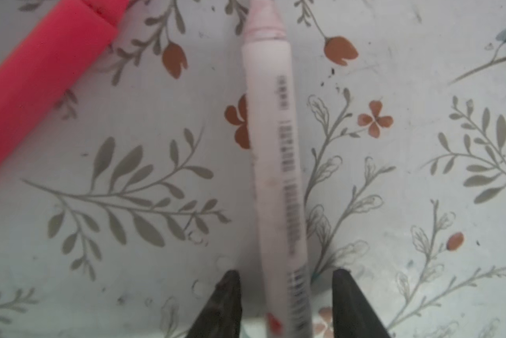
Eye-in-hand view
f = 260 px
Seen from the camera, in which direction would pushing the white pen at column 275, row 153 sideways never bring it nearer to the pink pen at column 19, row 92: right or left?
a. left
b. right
b
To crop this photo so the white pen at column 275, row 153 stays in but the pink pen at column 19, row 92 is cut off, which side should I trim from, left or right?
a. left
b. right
a
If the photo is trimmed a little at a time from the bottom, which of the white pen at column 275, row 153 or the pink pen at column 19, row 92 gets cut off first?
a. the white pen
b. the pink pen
a
